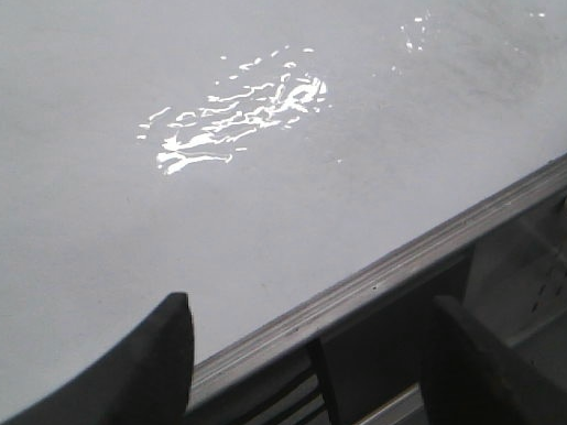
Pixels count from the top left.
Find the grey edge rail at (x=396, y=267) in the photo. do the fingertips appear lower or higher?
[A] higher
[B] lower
[B]
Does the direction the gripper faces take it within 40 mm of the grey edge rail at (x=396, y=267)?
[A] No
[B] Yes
[A]
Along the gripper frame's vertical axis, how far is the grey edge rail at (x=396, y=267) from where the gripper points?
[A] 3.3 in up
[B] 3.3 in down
[B]
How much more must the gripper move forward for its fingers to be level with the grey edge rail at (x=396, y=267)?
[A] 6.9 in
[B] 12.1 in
[A]
